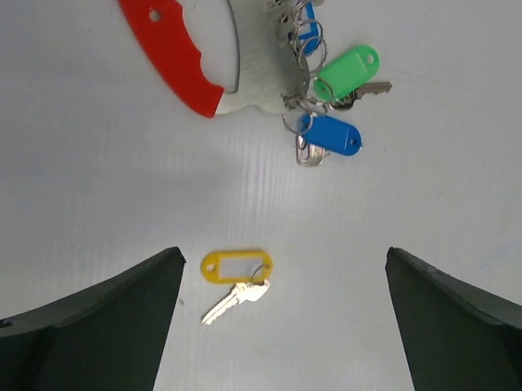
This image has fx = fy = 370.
[request] Plotting raw top-origin pixel (x, y) centers on a standard y-up chart, which point sits nearer the chart's bottom, the blue-capped key at x=328, y=132 or the yellow tag at x=211, y=262?
[reply] the blue-capped key
[request] To drag a cursor across this photo from the blue-capped key at x=328, y=132 to the yellow tag at x=211, y=262, which way would you move the mouse, right or left?
[reply] left
[request] To bring the yellow tag at x=211, y=262 horizontally closer to the blue-capped key at x=328, y=132, is moving it rightward in the image the wrong way?
[reply] no
